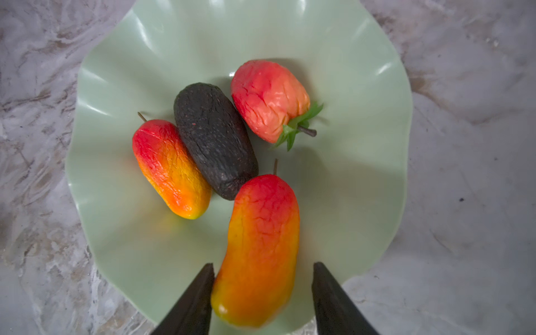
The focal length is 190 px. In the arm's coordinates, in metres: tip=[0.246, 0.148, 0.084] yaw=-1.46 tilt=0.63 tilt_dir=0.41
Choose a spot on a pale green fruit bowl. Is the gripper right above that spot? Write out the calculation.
Pale green fruit bowl: pixel (177, 43)
Spot straight below the gripper: (261, 272)
Offset right in the image ~ -0.076 m
Offset up in the image ~ 0.150 m
Image right, in the arm's axes = (cos(yaw), sin(yaw)) = (cos(-1.46), sin(-1.46)) = (0.111, -0.994)
Image up, in the arm's axes = (-sin(yaw), cos(yaw)) = (0.994, 0.111)
Move = offset right * image right + offset up * image up = -0.076 * (0.111, -0.994) + 0.150 * (0.994, 0.111) = (0.141, 0.092) m
New position = tip + move = (0.246, 0.148) + (0.141, 0.092) = (0.387, 0.240) m
Length of the move = sqrt(0.141**2 + 0.092**2) = 0.168 m
Lined up (within 0.02 m)? 0.168 >= 0.02, so no
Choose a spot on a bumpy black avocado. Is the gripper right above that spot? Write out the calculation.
Bumpy black avocado: pixel (211, 126)
Spot straight below the gripper: (261, 272)
Offset right in the image ~ -0.040 m
Offset up in the image ~ 0.080 m
Image right, in the arm's axes = (cos(yaw), sin(yaw)) = (cos(-1.46), sin(-1.46)) = (0.111, -0.994)
Image up, in the arm's axes = (-sin(yaw), cos(yaw)) = (0.994, 0.111)
Move = offset right * image right + offset up * image up = -0.040 * (0.111, -0.994) + 0.080 * (0.994, 0.111) = (0.075, 0.049) m
New position = tip + move = (0.246, 0.148) + (0.075, 0.049) = (0.321, 0.197) m
Length of the move = sqrt(0.075**2 + 0.049**2) = 0.090 m
Lined up (within 0.02 m)? 0.090 >= 0.02, so no
